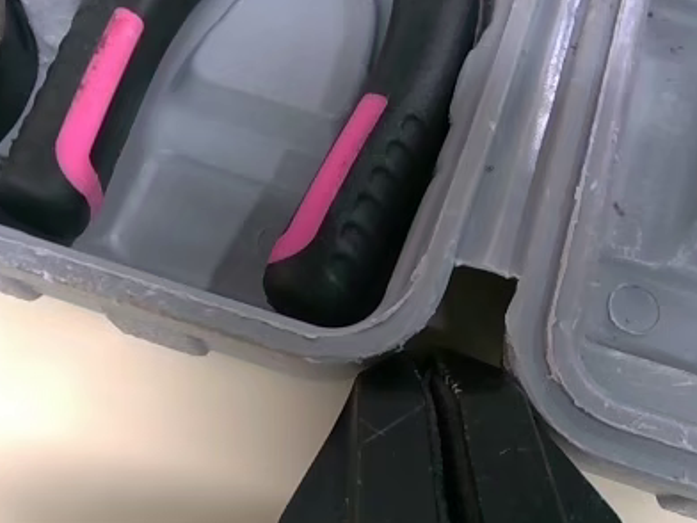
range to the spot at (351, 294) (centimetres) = 9
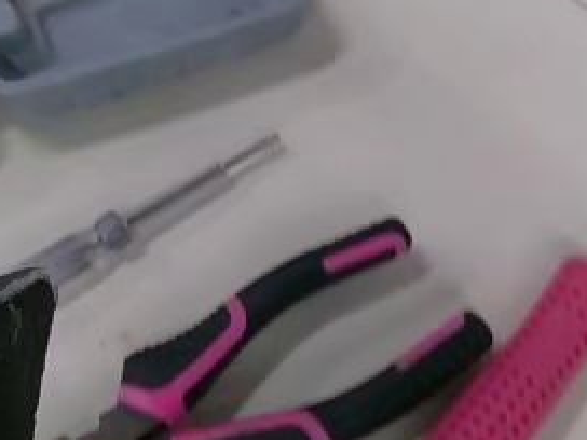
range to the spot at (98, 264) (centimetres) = 26
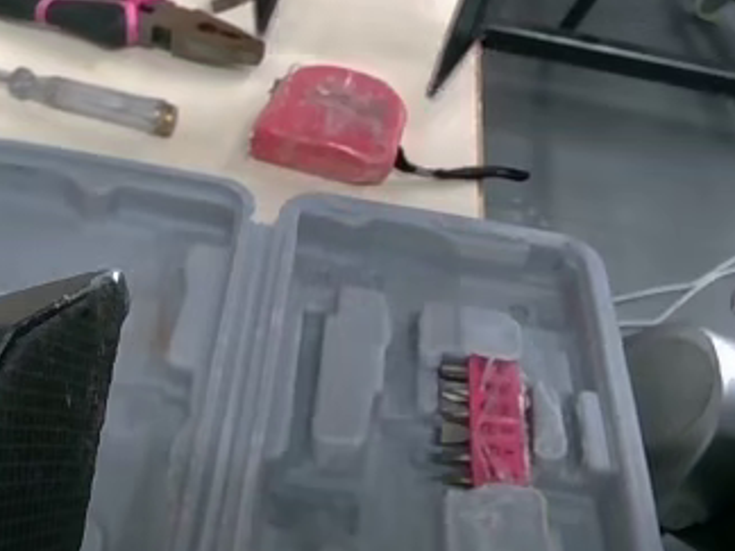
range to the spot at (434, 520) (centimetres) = 25
